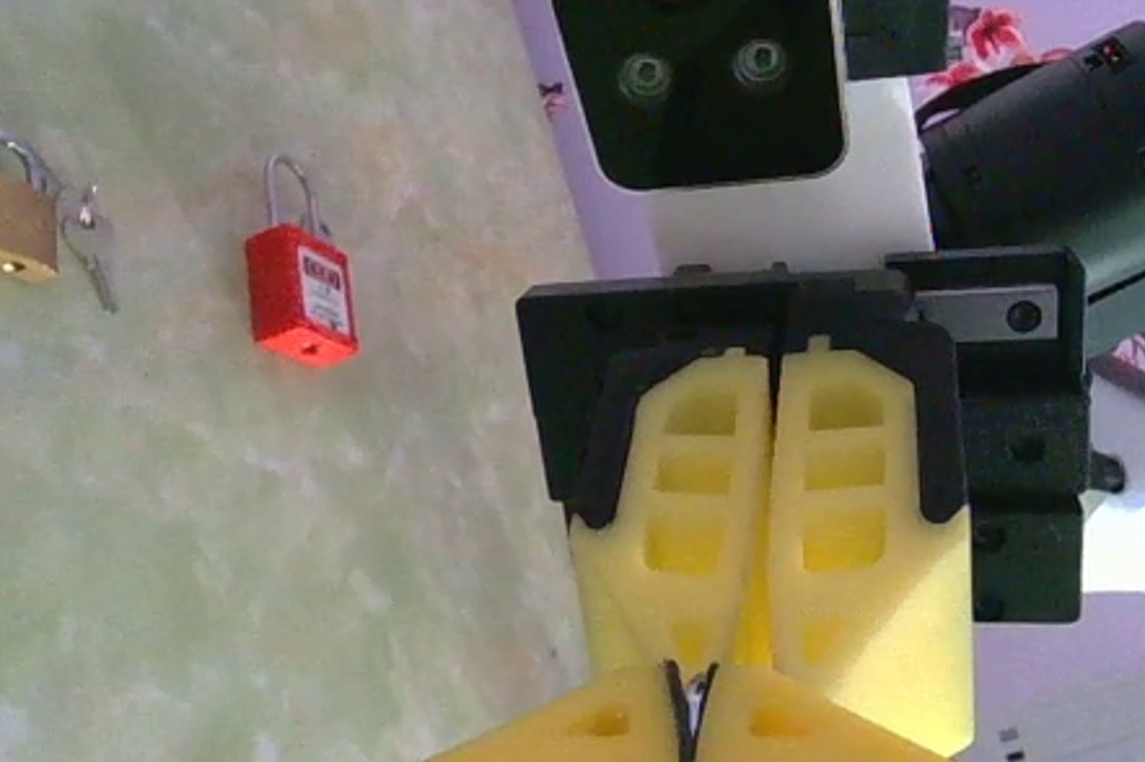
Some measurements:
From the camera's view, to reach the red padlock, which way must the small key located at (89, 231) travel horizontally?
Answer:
right
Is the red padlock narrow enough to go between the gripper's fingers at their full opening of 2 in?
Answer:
yes
